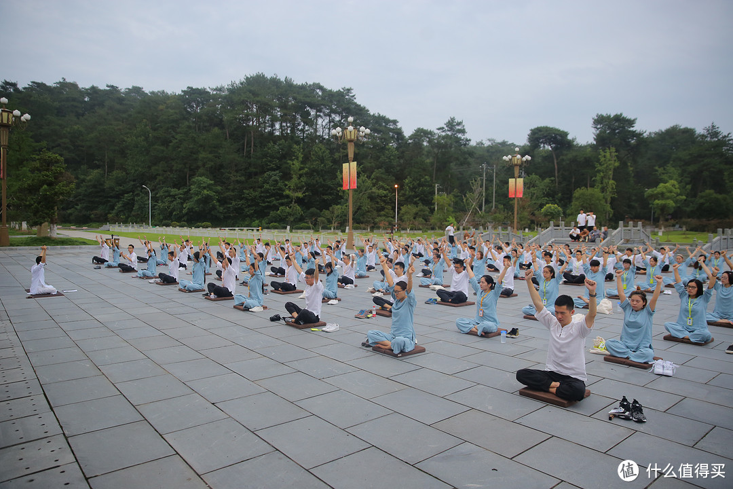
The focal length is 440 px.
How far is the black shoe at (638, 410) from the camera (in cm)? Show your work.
Edge pixels: (634, 398), (641, 422)
Physical span across the line of sight ≈ 27.3 cm
Span in pixels = sqrt((641 - 634)^2 + (422 - 398)^2) = 25 px
Distance = focal length * physical span / span in pixels = 440 * 27.3 / 25 = 480.5 cm
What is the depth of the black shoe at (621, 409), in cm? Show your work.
Edge pixels: (622, 396), (622, 418)
Physical span across the line of sight ≈ 24.4 cm
Span in pixels = 418 - 396 = 22 px
Distance = focal length * physical span / span in pixels = 440 * 24.4 / 22 = 488.0 cm
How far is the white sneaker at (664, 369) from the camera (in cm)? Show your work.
Edge pixels: (652, 365), (675, 370)
Physical span across the line of sight ≈ 32.6 cm
Span in pixels = sqrt((675 - 652)^2 + (370 - 365)^2) = 24 px
Distance = focal length * physical span / span in pixels = 440 * 32.6 / 24 = 597.7 cm
